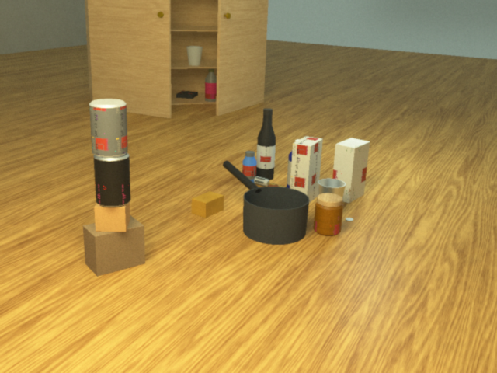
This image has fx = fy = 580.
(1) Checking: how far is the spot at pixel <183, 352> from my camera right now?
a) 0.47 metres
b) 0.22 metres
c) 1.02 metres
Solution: c) 1.02 metres
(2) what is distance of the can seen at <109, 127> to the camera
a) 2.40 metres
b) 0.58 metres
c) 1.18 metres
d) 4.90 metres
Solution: c) 1.18 metres
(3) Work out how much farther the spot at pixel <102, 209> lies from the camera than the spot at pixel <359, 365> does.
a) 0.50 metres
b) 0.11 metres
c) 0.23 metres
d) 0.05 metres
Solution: c) 0.23 metres
